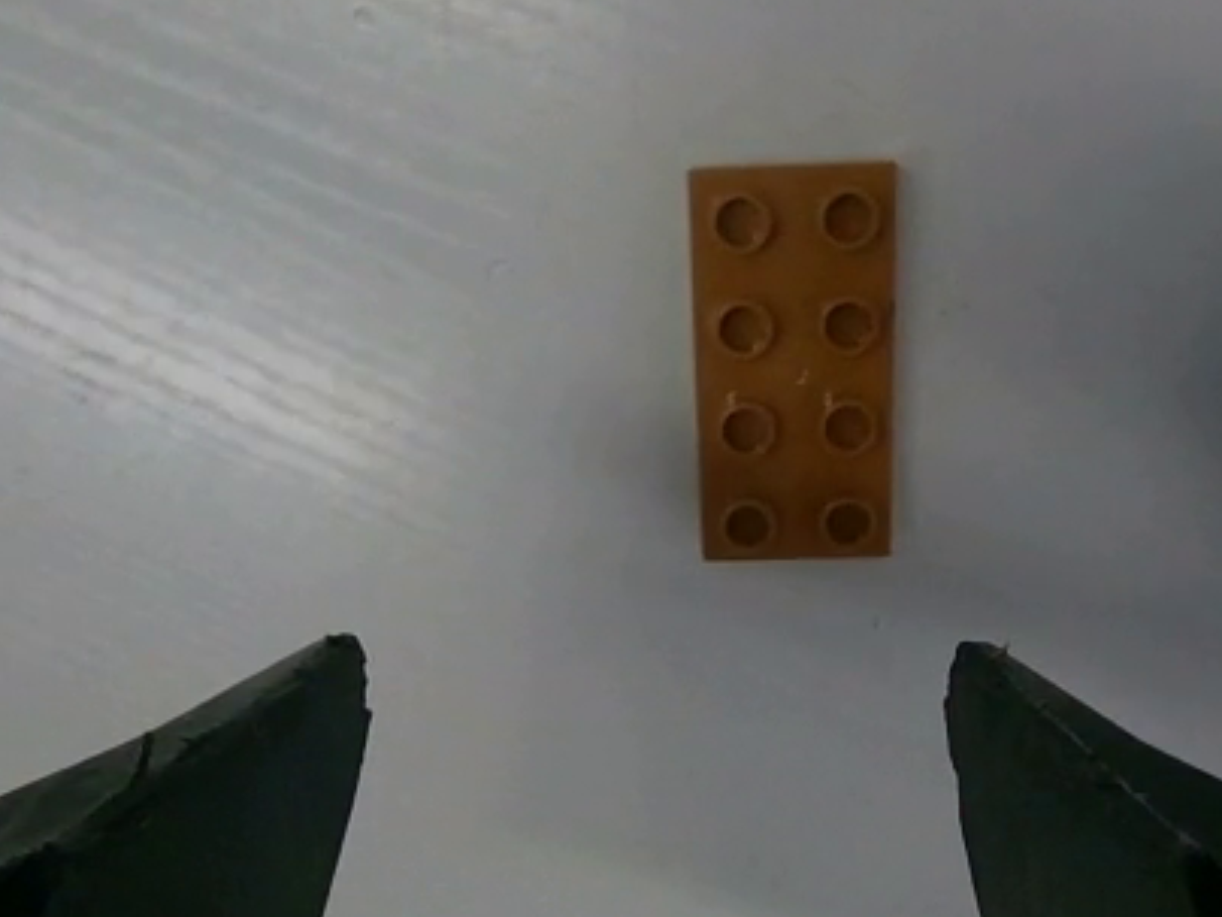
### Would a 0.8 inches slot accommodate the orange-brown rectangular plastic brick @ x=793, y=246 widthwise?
nope

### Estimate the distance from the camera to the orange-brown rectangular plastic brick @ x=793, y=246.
Estimated at 7.3 inches.

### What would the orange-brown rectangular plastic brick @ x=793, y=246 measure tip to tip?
close to 2.5 inches

